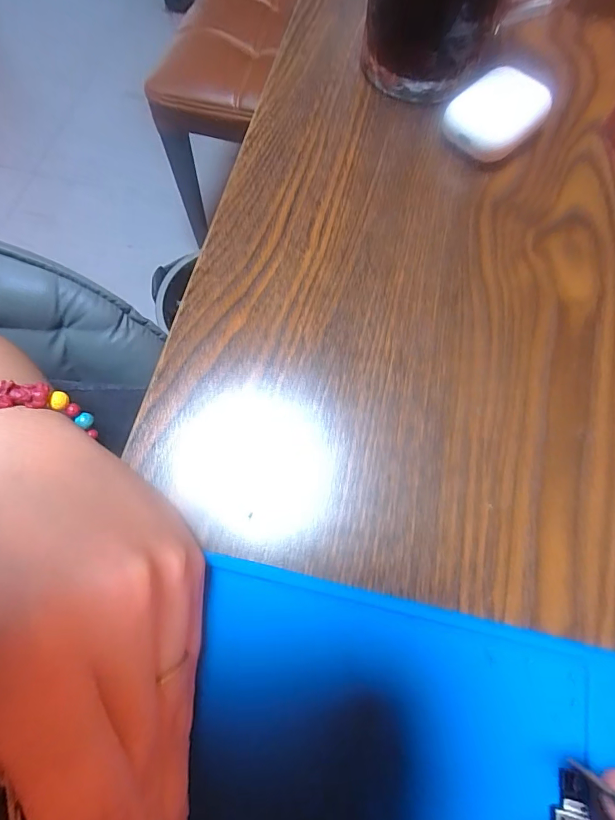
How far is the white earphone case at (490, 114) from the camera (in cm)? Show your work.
Edge pixels: (457, 148), (536, 78)
Physical size ≈ 6.0 cm
Size in the image = sqrt((536 - 457)^2 + (148 - 78)^2) = 106 px
Focal length ≈ 420 px
Depth = focal length * physical size / size in the image = 420 * 6.0 / 106 = 23.8 cm
